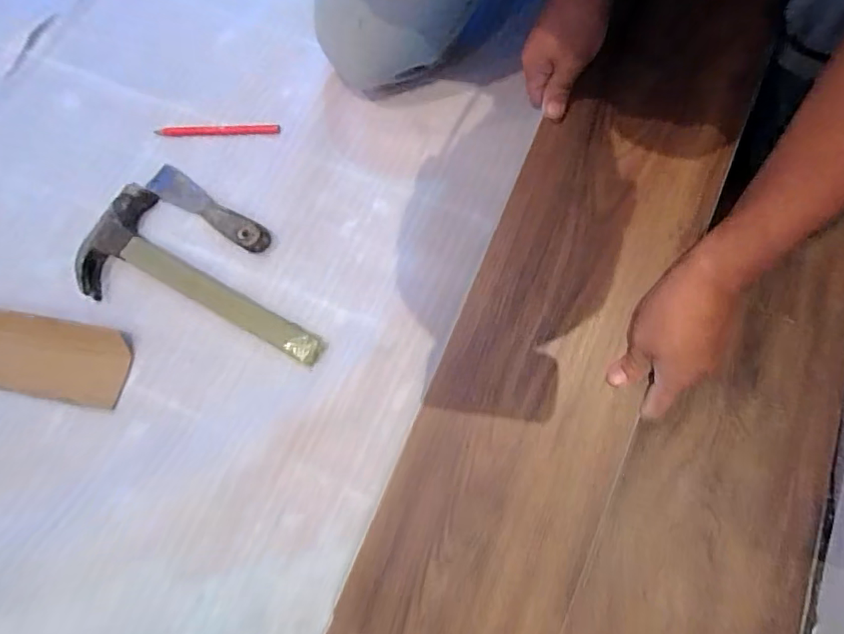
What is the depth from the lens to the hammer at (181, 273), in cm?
53.7
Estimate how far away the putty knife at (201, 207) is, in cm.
57.3
